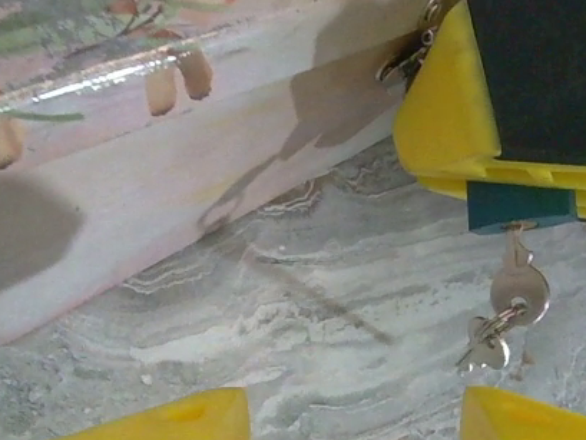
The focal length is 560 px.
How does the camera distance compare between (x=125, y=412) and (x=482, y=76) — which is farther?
(x=125, y=412)

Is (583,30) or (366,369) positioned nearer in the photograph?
(583,30)

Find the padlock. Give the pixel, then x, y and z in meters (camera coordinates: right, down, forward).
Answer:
(515,207), at (0.049, -0.003, 0.121)

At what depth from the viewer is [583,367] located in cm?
18.3

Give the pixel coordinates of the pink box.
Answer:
[96,108]

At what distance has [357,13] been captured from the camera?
110mm

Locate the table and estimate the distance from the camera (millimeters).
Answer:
[311, 337], 163 millimeters

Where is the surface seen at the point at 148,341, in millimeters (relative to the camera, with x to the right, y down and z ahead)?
(-37, 32, 150)

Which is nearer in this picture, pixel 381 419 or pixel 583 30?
pixel 583 30

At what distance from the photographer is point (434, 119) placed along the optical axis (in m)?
0.122

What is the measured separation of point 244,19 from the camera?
0.094m

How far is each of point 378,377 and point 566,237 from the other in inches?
4.02

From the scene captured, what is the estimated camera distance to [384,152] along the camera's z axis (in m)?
0.205

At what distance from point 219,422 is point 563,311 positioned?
155mm

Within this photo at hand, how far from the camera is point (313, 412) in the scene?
0.500 ft

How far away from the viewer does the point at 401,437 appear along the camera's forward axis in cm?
15.6

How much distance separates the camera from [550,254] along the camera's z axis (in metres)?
0.204

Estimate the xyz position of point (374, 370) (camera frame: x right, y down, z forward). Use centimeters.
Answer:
(2.4, 4.4, 16.3)

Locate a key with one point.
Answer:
[517,290]

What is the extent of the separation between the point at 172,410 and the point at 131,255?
0.065 m
